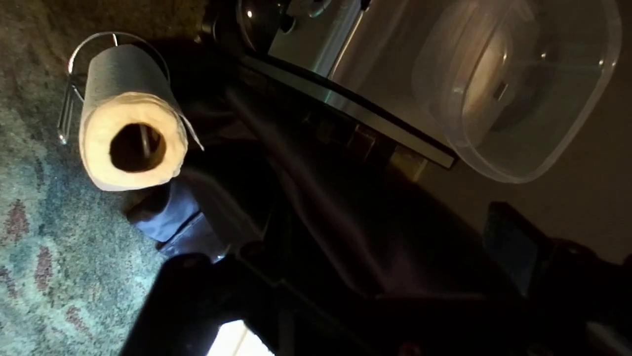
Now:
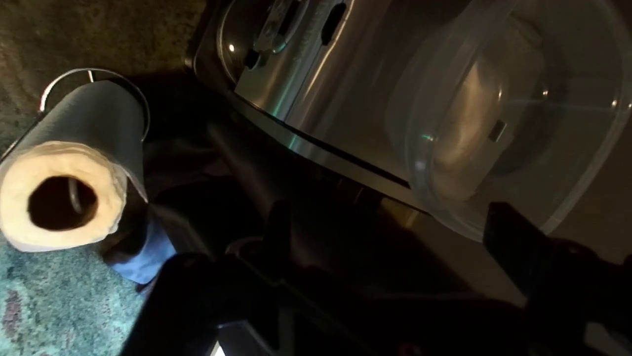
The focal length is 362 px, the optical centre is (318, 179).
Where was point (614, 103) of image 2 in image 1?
[601, 62]
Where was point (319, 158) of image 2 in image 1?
[350, 110]
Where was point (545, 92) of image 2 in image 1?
[543, 54]
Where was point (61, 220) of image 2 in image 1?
[136, 163]
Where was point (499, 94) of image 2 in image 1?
[504, 56]
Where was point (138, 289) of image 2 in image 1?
[158, 247]
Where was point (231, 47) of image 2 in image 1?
[249, 13]
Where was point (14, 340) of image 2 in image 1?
[45, 293]
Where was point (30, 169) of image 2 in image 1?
[113, 117]
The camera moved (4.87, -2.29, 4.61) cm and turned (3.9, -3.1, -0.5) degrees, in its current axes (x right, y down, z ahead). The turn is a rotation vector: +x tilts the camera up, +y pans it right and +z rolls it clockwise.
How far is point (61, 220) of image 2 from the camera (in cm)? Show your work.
Match in image 1: (136, 163)
Lens distortion: small
Corrected for the turn = (136, 163) rotated by (-3.9, 3.1, 0.5) degrees = (160, 186)
Parallax in x = 160 - 61 = 99 px
Pixels from centre = 160 - 318 = -158 px
Depth = (focal length · move right - pixels from centre · move ahead) / parallax = (362 · 4.87 - (-158) · 4.61) / 99 = (1762.94 - (-728.38)) / 99 = 2491.32 / 99 = 25.2 cm
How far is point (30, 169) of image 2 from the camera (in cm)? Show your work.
Match in image 1: (113, 117)
Lens distortion: small
Corrected for the turn = (113, 117) rotated by (-3.9, 3.1, 0.5) degrees = (140, 142)
Parallax in x = 140 - 30 = 110 px
Pixels from centre = 140 - 318 = -178 px
Depth = (focal length · move right - pixels from centre · move ahead) / parallax = (362 · 4.87 - (-178) · 4.61) / 110 = (1762.94 - (-820.58)) / 110 = 2583.52 / 110 = 23.5 cm
